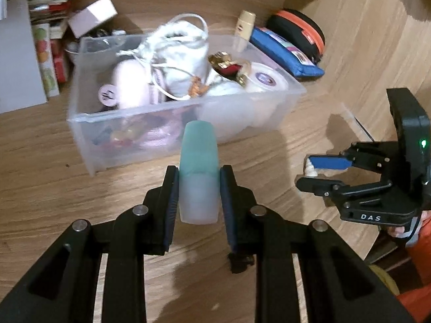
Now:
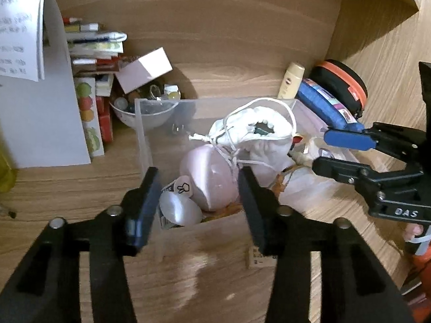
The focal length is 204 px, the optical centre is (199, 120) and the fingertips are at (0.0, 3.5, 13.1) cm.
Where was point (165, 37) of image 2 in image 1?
out of view
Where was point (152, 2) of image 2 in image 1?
out of view
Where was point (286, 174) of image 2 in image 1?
[212, 86]
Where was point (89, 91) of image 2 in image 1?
[44, 35]
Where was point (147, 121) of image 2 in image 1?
[93, 59]
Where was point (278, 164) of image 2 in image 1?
[193, 67]
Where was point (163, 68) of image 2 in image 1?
[109, 13]
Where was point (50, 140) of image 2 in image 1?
[13, 84]
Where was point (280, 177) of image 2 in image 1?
[202, 84]
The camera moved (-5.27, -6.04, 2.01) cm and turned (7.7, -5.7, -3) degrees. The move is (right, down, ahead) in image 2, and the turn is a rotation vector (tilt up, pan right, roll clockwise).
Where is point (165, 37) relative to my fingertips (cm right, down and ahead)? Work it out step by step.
Match in image 1: out of view, so can't triangulate
Depth by eye ≈ 30.8 cm
Right of the camera ≈ -5.6 cm
Down from the camera ≈ -13.4 cm
Offset = (right, down, depth) - fingertips = (-5.6, -13.4, 30.8) - (0.0, 3.5, 13.1) = (-5.6, -16.9, 17.7) cm
Would the fingertips close on that exact spot? no
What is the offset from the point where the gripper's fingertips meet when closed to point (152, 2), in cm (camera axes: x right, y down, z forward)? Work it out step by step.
Match in image 1: out of view, so can't triangulate
Depth by eye ≈ 26.4 cm
Right of the camera ≈ -7.2 cm
Down from the camera ≈ -17.8 cm
Offset = (right, down, depth) - fingertips = (-7.2, -17.8, 26.4) - (0.0, 3.5, 13.1) = (-7.2, -21.3, 13.3) cm
Would the fingertips close on that exact spot? no
